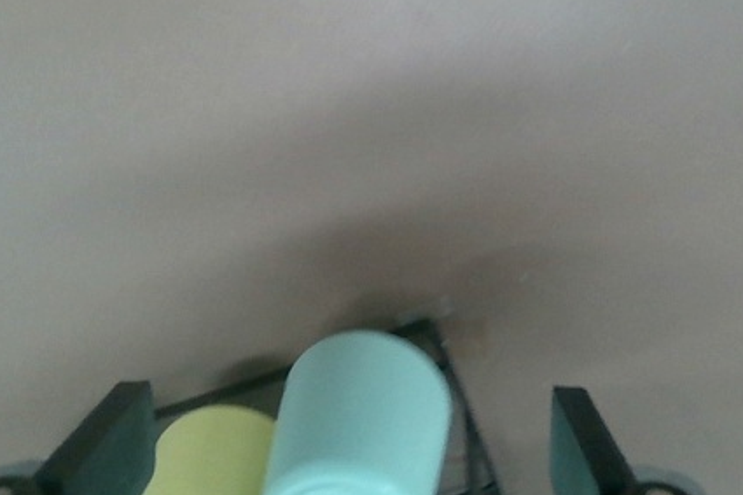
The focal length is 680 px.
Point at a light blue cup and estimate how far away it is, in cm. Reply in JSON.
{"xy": [357, 450], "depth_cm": 23.3}
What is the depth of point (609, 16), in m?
0.349
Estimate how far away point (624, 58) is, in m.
0.353
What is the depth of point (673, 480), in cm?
39.2
